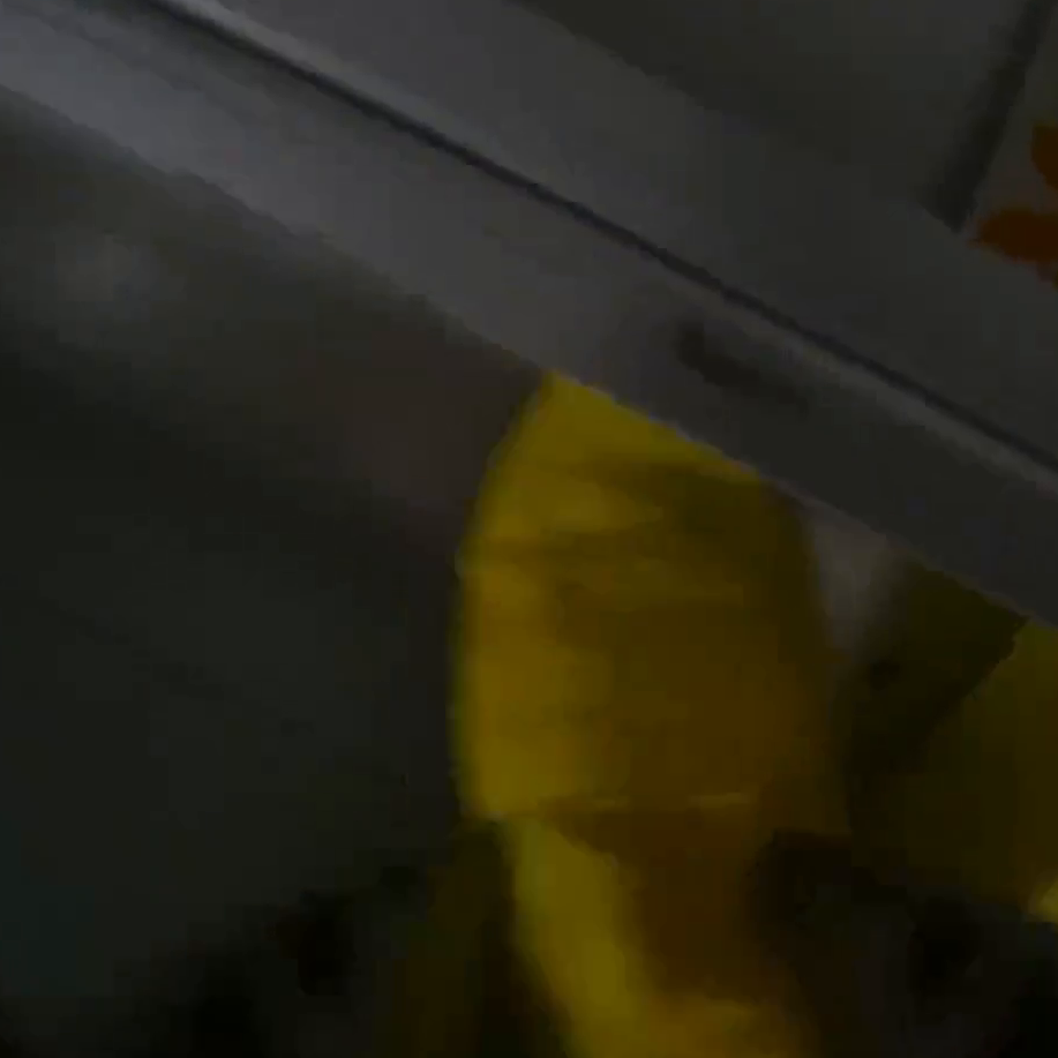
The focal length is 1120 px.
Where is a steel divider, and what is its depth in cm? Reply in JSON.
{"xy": [270, 62], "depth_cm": 8.8}
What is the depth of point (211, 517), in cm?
18.8
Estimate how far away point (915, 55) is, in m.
0.156
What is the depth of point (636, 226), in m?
0.088
